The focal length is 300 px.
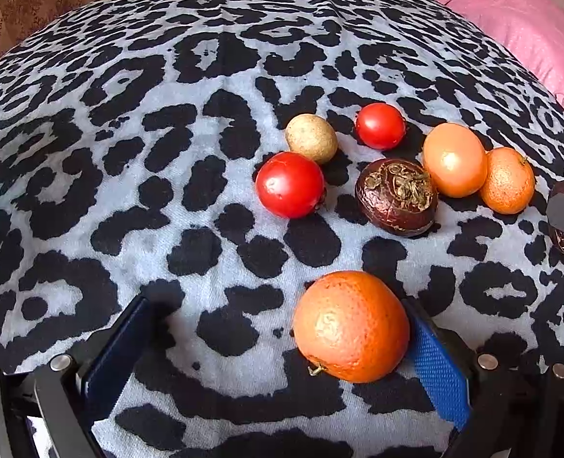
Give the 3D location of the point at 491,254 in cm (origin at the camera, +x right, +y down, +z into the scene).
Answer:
(11.3, 1.5, 13.3)

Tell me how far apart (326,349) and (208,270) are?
0.195 ft

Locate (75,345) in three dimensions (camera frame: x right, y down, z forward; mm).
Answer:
(-86, 50, 97)

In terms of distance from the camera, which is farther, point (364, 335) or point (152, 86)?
point (152, 86)

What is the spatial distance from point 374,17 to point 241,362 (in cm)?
35.8

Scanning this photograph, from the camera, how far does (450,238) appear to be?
13.6cm

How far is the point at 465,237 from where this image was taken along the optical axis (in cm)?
13.7

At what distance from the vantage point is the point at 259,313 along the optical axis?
113 millimetres

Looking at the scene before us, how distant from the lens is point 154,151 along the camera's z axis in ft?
0.497

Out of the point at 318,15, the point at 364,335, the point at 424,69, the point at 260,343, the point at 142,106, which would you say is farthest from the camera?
the point at 318,15

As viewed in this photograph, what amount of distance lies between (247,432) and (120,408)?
4.9 cm

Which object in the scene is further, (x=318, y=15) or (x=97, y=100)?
(x=318, y=15)

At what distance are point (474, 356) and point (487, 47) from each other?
42.3 cm

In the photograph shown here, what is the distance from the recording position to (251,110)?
0.172 metres

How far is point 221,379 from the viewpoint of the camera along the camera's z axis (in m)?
0.099

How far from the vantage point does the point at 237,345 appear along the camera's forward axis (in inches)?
4.19

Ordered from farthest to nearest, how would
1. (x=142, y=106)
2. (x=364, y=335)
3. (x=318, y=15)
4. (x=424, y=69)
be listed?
(x=318, y=15) → (x=424, y=69) → (x=142, y=106) → (x=364, y=335)

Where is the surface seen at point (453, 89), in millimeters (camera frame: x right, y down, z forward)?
(149, -118, 207)

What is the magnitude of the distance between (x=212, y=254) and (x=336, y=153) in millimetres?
87

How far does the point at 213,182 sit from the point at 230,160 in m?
0.016

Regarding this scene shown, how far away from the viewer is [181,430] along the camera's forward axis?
86mm

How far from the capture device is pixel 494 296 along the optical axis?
0.121 metres

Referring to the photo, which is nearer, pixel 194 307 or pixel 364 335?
pixel 364 335
